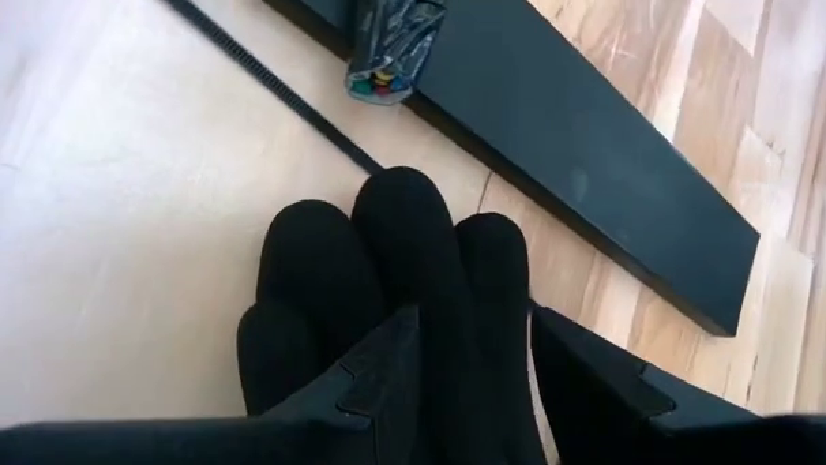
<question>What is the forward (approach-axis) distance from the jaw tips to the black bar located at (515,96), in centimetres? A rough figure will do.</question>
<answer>5 centimetres</answer>
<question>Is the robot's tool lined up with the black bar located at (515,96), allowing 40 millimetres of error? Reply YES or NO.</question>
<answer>NO</answer>
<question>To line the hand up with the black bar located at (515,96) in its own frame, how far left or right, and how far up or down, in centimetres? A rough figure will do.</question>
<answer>right 1 centimetre, up 5 centimetres</answer>
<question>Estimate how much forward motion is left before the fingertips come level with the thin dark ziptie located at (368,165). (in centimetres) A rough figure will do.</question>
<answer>2 centimetres</answer>
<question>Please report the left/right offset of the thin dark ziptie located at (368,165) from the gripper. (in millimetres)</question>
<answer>left 29 millimetres</answer>
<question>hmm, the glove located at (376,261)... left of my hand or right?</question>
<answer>left</answer>
